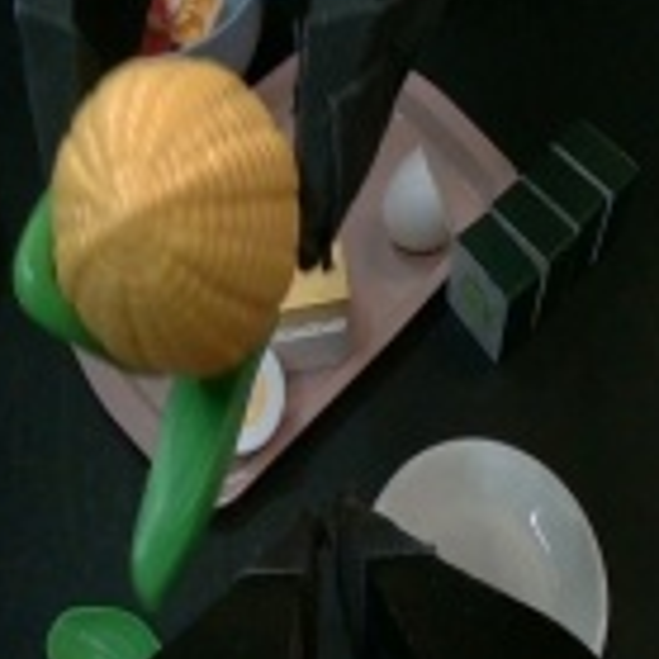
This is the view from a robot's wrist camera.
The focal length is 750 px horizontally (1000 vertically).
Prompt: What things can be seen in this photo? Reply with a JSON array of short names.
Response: ["toy corn cob", "tray", "egg-shaped object", "half egg", "layered block like a slice of cake", "banded block", "bowl", "bowl with something in it", "gripper fingers"]

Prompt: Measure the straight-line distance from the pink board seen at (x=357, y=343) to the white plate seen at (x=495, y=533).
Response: 0.102 m

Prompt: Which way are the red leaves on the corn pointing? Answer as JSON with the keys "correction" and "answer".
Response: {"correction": "The leaves on the corn are green, not red.", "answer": "The long leaf points toward the bottom of the photo."}

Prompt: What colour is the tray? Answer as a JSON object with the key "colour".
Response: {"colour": "pink"}

